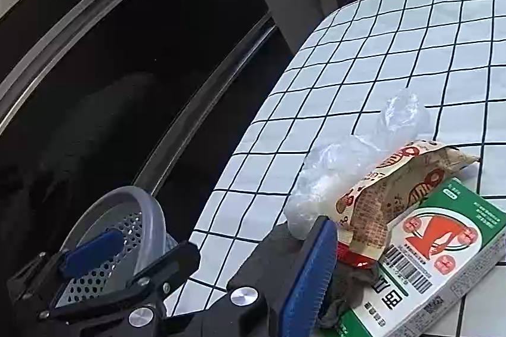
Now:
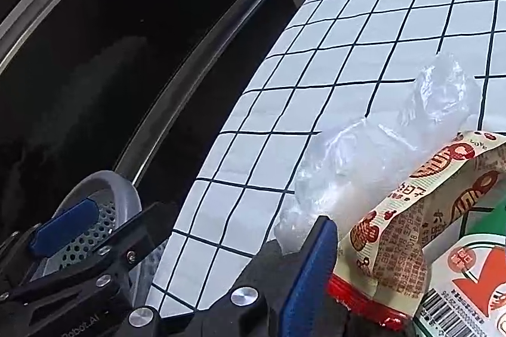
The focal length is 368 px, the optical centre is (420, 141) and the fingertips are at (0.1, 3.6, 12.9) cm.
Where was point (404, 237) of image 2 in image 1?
[372, 206]
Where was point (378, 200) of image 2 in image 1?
[355, 183]
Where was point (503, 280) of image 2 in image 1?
[440, 236]
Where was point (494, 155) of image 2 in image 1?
[436, 155]
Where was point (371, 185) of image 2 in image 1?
[350, 176]
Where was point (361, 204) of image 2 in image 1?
[343, 188]
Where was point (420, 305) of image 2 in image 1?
[383, 254]
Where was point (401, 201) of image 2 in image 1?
[369, 181]
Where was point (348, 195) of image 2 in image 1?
[335, 183]
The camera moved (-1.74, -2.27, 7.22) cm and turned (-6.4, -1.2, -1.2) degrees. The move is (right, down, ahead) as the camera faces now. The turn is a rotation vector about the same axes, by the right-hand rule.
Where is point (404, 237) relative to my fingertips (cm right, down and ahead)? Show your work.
Match in image 1: (372, 206)
Lens distortion: small
With the camera's turn undone = (372, 206) rotated by (6.4, 1.2, 1.2) degrees = (380, 163)
Parallax in y = 163 - 237 = -74 px
Pixels from centre = 163 - 141 = 22 px
Depth = (focal length * move down - pixels from centre * move ahead) / parallax = (368 * (-2.27) - 22 * 7.22) / (-74) = (-835.36 - 158.84) / (-74) = -994.2 / (-74) = 13.4 cm
Right of the camera = (x - centre x) * depth / focal length = (404 - 420) * 13.4 / 368 = -0.6 cm
Down from the camera = (y - centre y) * depth / focal length = (237 - 141) * 13.4 / 368 = 3.5 cm
Offset = (right, down, depth) - fingertips = (-0.6, 3.5, 13.4) - (0.1, 3.6, 12.9) = (-0.7, -0.1, 0.5) cm
If I closed now, would that point be between the fingertips? yes
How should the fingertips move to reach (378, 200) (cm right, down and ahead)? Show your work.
Match in image 1: (355, 183)
Lens distortion: small
With the camera's turn undone = (355, 183) rotated by (6.4, 1.2, 1.2) degrees = (363, 140)
Parallax in y = 140 - 200 = -60 px
Pixels from centre = 140 - 141 = -1 px
Depth = (focal length * move down - pixels from centre * move ahead) / parallax = (368 * (-2.27) - (-1) * 7.22) / (-60) = (-835.36 - (-7.22)) / (-60) = -828.14 / (-60) = 13.8 cm
Right of the camera = (x - centre x) * depth / focal length = (378 - 420) * 13.8 / 368 = -1.6 cm
Down from the camera = (y - centre y) * depth / focal length = (200 - 141) * 13.8 / 368 = 2.2 cm
Offset = (right, down, depth) - fingertips = (-1.6, 2.2, 13.8) - (0.1, 3.6, 12.9) = (-1.7, -1.4, 0.9) cm
If I closed now, would that point be between the fingertips? maybe
